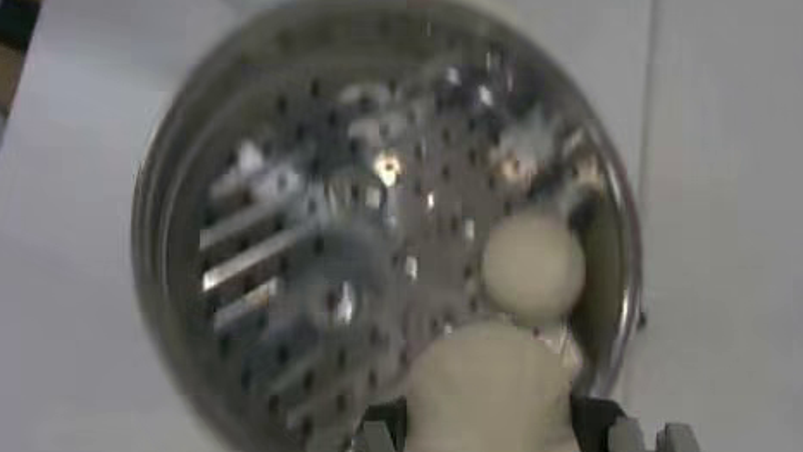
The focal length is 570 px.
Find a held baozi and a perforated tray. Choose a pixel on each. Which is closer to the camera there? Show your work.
Held baozi: at (491, 394), depth ≈ 22.9 cm
Perforated tray: at (324, 263), depth ≈ 36.7 cm
Depths: 22.9 < 36.7
Answer: held baozi
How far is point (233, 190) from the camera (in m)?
0.35
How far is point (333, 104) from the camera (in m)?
0.38
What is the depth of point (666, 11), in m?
0.70
